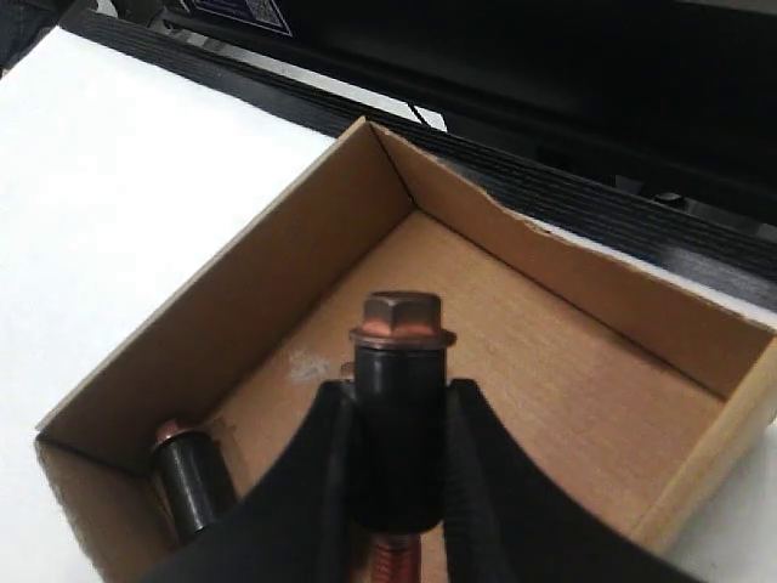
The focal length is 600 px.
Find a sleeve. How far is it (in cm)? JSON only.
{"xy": [398, 475], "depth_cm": 10.8}
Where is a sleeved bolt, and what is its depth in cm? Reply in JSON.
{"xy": [401, 363], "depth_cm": 10.8}
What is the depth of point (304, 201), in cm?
20.7
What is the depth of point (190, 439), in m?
0.210
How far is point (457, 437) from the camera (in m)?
0.105
